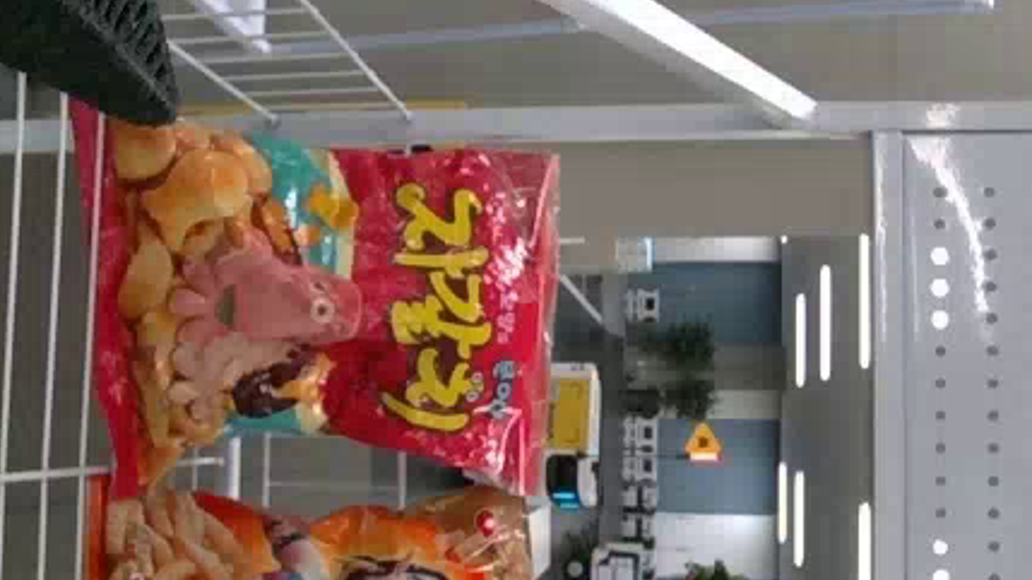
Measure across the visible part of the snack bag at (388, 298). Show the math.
True span ~ 21.6 cm
Endpoints: (98, 300), (555, 298)
Span in the image = sqrt((555 - 98)**2 + (300 - 298)**2) = 457 px
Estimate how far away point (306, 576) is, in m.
0.432
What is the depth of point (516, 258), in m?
0.467
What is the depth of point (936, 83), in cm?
146.3
